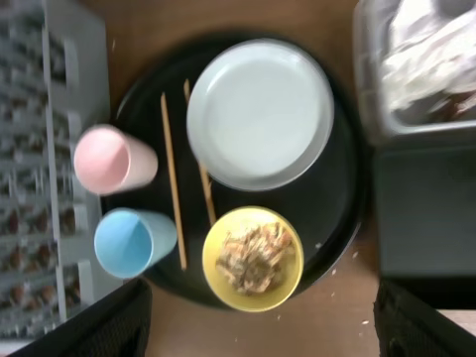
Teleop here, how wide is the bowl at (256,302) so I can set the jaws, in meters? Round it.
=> about 0.12 meters
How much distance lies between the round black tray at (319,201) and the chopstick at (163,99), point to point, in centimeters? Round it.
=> about 26 centimeters
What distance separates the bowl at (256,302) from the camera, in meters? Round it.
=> about 0.39 meters
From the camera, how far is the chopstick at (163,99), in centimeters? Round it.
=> about 45 centimeters
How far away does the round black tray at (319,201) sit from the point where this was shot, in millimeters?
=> about 406 millimeters
